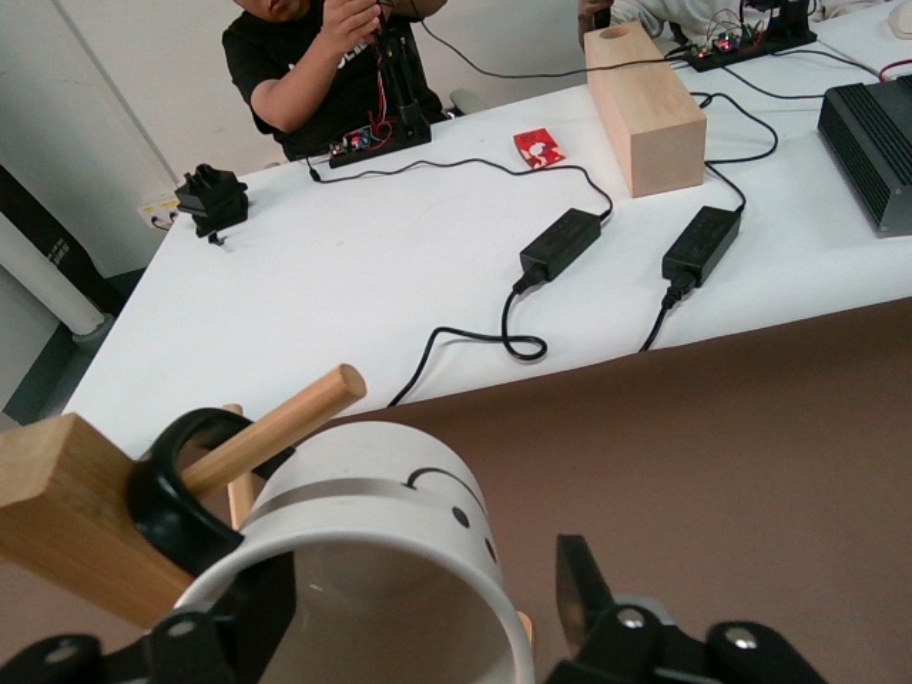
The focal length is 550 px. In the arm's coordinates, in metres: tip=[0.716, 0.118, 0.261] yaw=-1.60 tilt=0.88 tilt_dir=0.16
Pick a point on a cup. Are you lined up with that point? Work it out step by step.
Cup: pixel (378, 512)
Where the gripper would land, going straight down: (425, 557)
Offset right in the picture ≈ -0.006 m
Offset up in the picture ≈ 0.002 m
Picture right, in the arm's axes = (cos(yaw), sin(yaw)) = (cos(-1.60), sin(-1.60)) = (-0.029, -1.000)
Picture up, in the arm's axes = (-sin(yaw), cos(yaw)) = (1.000, -0.029)
Move = offset right × picture right + offset up × picture up = -0.006 × (-0.029, -1.000) + 0.002 × (1.000, -0.029) = (0.002, 0.006) m
New position = tip + move = (0.716, 0.118) + (0.002, 0.006) = (0.718, 0.124) m
Distance to move = √(0.002² + 0.006²) = 0.006 m
Lined up (within 0.02 m)? 0.006 < 0.02, so yes
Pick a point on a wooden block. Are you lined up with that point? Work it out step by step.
Wooden block: pixel (67, 530)
Where the gripper would land, going straight down: (425, 557)
Offset right in the picture ≈ -0.075 m
Offset up in the picture ≈ -0.008 m (measured in the arm's xy plane; from this camera angle, the point appears above the landing spot)
Picture right, in the arm's axes = (cos(yaw), sin(yaw)) = (cos(-1.60), sin(-1.60)) = (-0.029, -1.000)
Picture up, in the arm's axes = (-sin(yaw), cos(yaw)) = (1.000, -0.029)
Move = offset right × picture right + offset up × picture up = -0.075 × (-0.029, -1.000) + (-0.008) × (1.000, -0.029) = (-0.006, 0.075) m
New position = tip + move = (0.716, 0.118) + (-0.006, 0.075) = (0.710, 0.193) m
Distance to move = √((-0.006)² + 0.075²) = 0.075 m
Lined up (within 0.02 m)? 0.075 ≥ 0.02, so no
